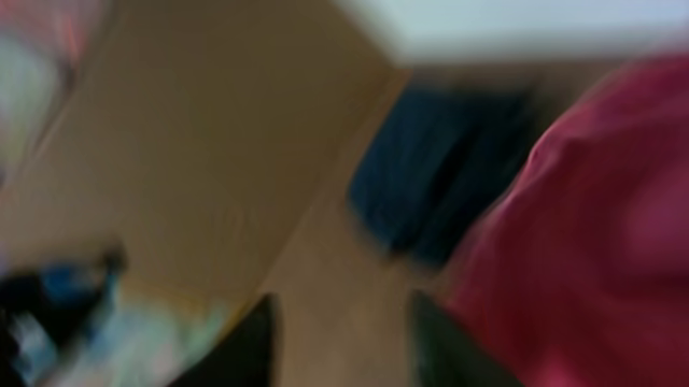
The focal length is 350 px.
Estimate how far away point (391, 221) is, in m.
0.484
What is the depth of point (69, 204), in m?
0.680
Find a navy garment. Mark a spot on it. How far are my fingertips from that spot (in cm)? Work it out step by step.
Where the fingertips would meet: pixel (340, 320), depth ≈ 9.5 cm
Navy garment: pixel (448, 151), depth ≈ 42.8 cm
Ahead = object depth - fingertip depth = 42.8 - 9.5 = 33.3 cm
Right of the fingertips ≈ 13.1 cm
Down from the fingertips ≈ -8.5 cm
Straight-line distance = sqrt(ahead^2 + right^2 + down^2) = sqrt(33.3^2 + 13.1^2 + (-8.5)^2) = 36.8 cm
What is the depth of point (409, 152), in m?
0.491
